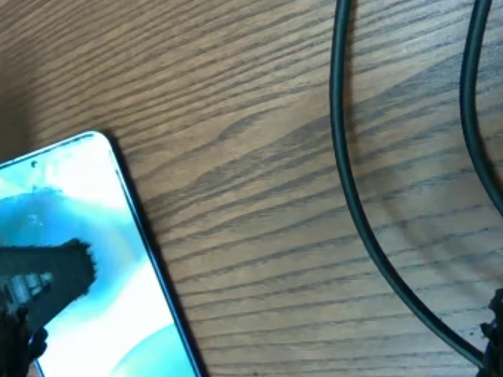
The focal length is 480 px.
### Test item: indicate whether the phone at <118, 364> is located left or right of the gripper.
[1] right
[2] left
[2] left

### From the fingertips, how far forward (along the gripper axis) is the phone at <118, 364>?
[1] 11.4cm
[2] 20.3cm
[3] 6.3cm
[1] 11.4cm

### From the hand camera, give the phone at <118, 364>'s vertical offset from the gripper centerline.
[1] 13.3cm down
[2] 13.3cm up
[1] 13.3cm down

